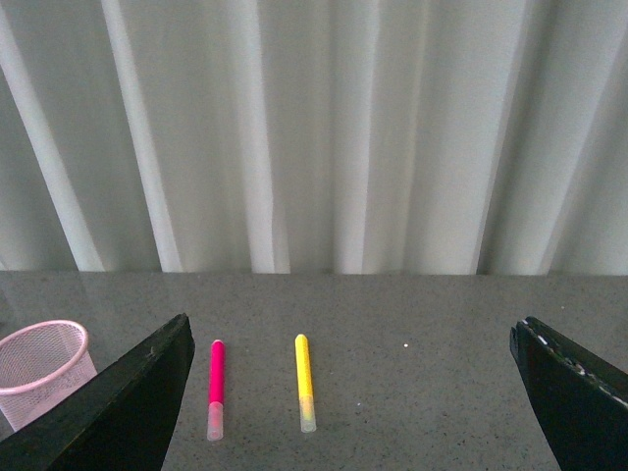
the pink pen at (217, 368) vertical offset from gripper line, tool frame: down by 29 cm
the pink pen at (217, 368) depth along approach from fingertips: 24 cm
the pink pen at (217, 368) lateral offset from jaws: left by 12 cm
